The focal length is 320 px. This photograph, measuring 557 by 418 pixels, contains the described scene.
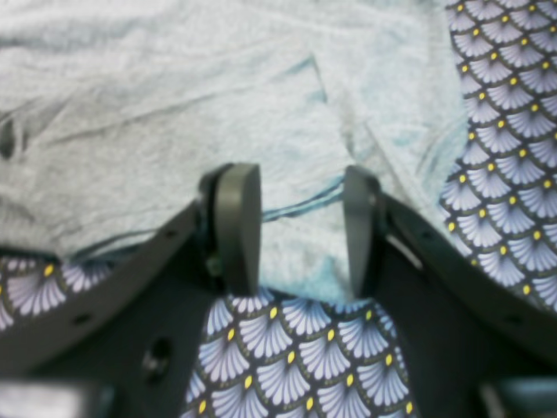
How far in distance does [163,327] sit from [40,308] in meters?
0.168

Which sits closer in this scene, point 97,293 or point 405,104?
point 97,293

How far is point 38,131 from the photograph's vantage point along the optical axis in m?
0.212

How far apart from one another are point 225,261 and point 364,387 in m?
0.146

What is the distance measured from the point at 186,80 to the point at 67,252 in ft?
0.416

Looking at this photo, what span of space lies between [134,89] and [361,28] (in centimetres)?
17.5

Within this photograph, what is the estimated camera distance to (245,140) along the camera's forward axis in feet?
0.692

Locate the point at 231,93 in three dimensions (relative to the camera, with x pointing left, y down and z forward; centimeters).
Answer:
(3.1, -7.8, 21.7)

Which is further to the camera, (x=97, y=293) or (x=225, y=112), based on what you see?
(x=225, y=112)

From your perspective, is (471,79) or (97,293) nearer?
(97,293)

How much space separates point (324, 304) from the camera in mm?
196

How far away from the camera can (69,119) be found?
0.694 ft

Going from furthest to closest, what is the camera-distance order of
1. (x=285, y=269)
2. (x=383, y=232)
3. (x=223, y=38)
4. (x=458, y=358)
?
(x=223, y=38) > (x=285, y=269) > (x=383, y=232) > (x=458, y=358)

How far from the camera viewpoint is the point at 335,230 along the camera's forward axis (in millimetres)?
198

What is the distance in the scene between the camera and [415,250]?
7.3 centimetres

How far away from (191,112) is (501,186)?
222mm

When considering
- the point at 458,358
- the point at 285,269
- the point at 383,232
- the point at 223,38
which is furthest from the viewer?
the point at 223,38

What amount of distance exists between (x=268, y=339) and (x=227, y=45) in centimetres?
20.3

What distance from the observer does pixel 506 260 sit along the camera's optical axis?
7.94 inches

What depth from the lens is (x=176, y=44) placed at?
0.770 ft

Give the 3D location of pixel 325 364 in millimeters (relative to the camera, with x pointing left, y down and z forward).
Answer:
(-28, 92, 187)

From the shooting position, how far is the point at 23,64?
0.227m

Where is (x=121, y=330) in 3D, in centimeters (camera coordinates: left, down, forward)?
(2.8, 2.2, 5.9)
